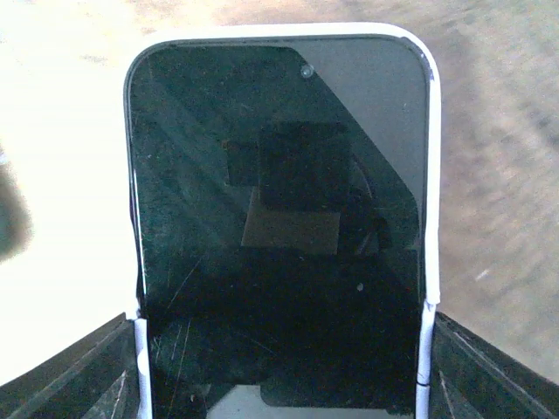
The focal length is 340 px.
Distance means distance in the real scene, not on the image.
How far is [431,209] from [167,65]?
7.1 cm

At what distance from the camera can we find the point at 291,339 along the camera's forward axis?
0.084m

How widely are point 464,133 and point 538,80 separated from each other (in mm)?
24

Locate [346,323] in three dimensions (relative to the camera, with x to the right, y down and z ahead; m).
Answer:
(0.017, 0.028, 0.083)

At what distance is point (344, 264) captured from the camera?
3.24 inches

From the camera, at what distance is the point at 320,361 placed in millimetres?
84

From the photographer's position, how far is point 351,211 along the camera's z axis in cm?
8.2

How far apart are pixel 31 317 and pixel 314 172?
0.395ft

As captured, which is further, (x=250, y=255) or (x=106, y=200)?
(x=106, y=200)

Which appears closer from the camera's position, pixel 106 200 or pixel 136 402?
pixel 136 402

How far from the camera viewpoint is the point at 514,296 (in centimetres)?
10.1

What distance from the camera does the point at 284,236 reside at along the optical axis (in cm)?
8.3

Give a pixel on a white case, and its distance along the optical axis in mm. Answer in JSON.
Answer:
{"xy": [432, 183], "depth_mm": 81}

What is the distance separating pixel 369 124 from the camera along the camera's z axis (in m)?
0.079

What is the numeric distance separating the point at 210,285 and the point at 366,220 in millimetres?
41

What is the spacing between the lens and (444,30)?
97 mm

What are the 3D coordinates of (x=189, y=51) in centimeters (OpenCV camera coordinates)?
(-2.0, -3.6, 7.8)
